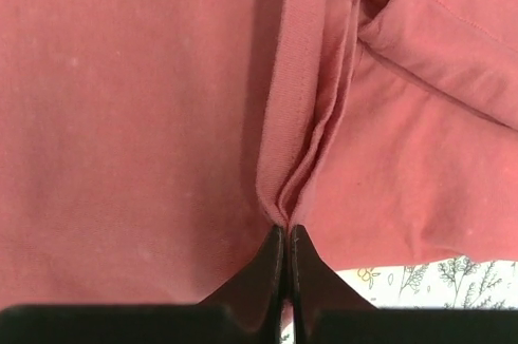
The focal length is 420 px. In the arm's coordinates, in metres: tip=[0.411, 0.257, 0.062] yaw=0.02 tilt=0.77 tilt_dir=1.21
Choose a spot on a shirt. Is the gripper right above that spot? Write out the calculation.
Shirt: at (112, 102)
Where the gripper would land: (268, 218)
Gap right in the picture ≈ -0.057 m
Gap up in the picture ≈ 0.047 m
Picture right, in the arm's axes = (cos(yaw), sin(yaw)) = (cos(0.02), sin(0.02)) = (1.000, 0.020)
Picture up, in the arm's axes = (-sin(yaw), cos(yaw)) = (-0.020, 1.000)
Move = gap right · picture right + gap up · picture up = -0.057 · (1.000, 0.020) + 0.047 · (-0.020, 1.000) = (-0.058, 0.046) m
New position = tip + move = (0.411, 0.257) + (-0.058, 0.046) = (0.353, 0.303) m
Distance to move = √((-0.058)² + 0.046²) = 0.074 m
Lined up (within 0.02 m)? 0.074 ≥ 0.02, so no
